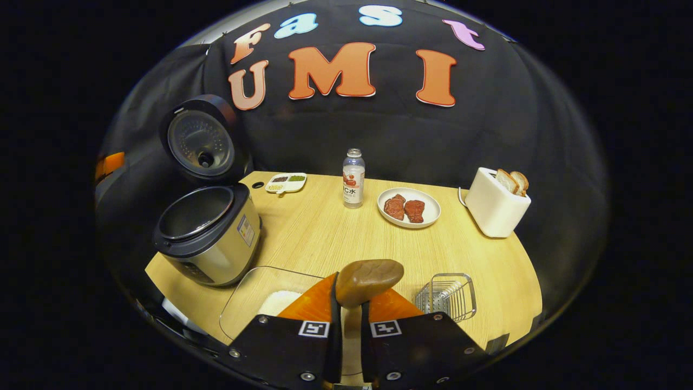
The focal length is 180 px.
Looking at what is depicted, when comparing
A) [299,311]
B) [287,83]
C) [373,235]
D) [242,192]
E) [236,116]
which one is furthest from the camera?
[287,83]

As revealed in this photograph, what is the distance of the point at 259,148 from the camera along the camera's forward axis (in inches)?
30.69

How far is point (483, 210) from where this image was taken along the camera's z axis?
0.399 metres

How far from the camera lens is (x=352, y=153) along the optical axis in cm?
44.8

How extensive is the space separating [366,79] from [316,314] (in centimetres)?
72.3

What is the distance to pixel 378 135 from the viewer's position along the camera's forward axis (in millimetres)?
637

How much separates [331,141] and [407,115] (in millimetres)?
335

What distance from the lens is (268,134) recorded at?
719 millimetres

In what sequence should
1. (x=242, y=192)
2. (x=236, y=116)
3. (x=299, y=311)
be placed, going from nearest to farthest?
1. (x=299, y=311)
2. (x=236, y=116)
3. (x=242, y=192)

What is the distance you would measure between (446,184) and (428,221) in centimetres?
36.1

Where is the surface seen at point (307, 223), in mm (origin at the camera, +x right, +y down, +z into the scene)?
(-111, 77, 458)

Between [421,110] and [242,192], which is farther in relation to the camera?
[421,110]

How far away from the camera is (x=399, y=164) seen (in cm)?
69.4

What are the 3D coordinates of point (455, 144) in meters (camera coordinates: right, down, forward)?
(0.443, -0.252, 0.582)

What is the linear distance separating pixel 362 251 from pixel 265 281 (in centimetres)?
22.1

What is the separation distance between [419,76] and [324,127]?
458mm

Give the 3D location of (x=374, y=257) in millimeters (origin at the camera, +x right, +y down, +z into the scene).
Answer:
(57, 146, 354)

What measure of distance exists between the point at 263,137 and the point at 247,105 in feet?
0.733

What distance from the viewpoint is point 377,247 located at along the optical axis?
381mm

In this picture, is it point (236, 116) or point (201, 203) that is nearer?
point (236, 116)

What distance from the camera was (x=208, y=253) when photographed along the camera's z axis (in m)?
0.187

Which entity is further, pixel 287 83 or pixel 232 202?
pixel 287 83

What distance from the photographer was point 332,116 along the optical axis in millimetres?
620
